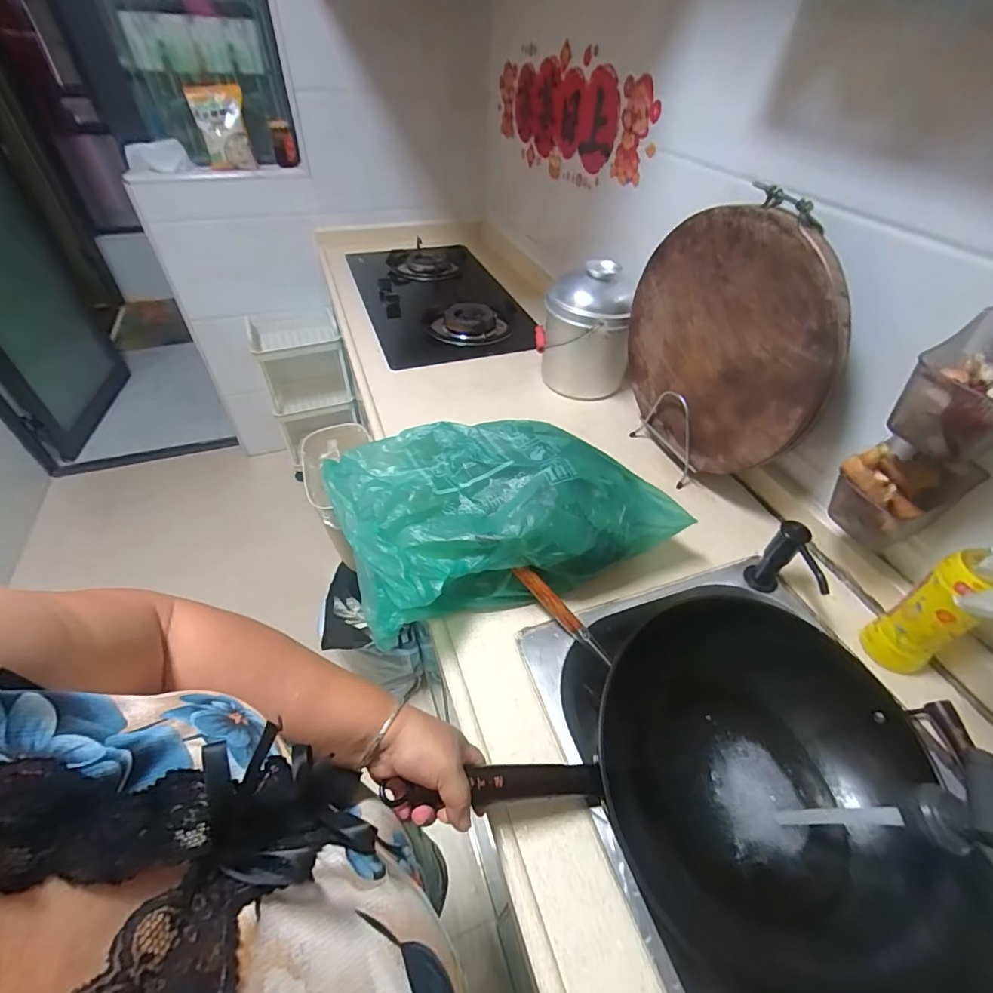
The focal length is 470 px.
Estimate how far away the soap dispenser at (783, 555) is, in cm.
62.3
